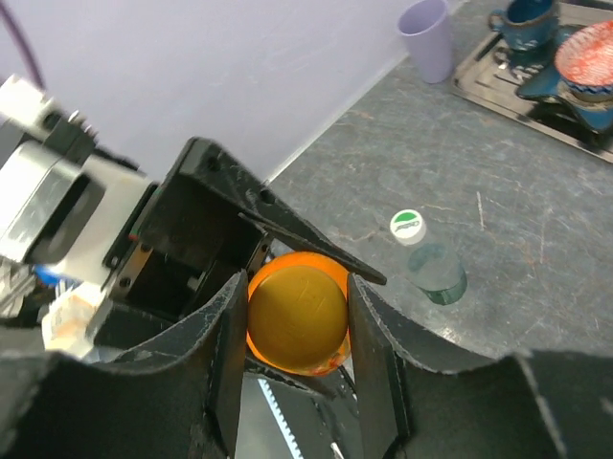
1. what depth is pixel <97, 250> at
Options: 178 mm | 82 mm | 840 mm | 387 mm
178 mm
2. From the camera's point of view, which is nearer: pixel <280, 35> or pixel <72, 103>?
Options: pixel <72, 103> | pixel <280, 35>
pixel <72, 103>
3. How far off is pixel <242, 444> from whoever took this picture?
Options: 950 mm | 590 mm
590 mm
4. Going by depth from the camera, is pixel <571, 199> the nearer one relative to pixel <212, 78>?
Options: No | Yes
Yes
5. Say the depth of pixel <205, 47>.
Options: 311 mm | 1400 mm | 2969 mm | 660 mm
660 mm
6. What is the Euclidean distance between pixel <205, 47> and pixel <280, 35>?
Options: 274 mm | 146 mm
146 mm
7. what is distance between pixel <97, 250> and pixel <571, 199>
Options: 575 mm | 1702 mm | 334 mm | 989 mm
575 mm
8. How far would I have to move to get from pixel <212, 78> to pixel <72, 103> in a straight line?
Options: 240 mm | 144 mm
240 mm
